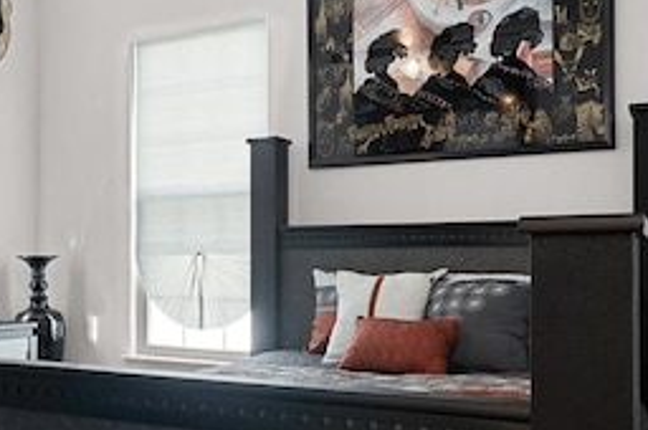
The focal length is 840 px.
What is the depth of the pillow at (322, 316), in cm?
374.4
